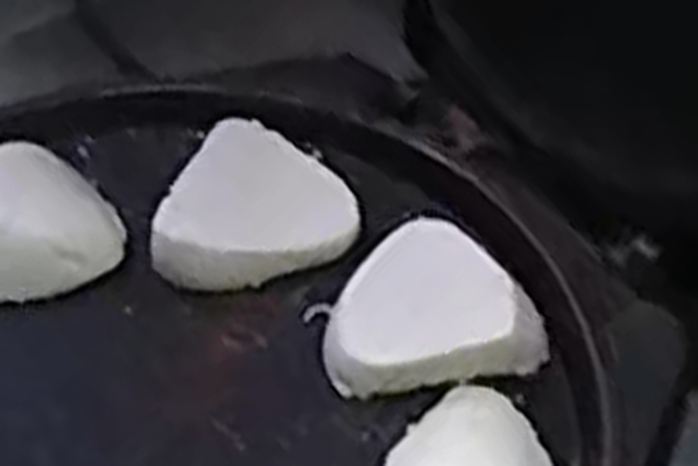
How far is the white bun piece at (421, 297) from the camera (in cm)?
59.5
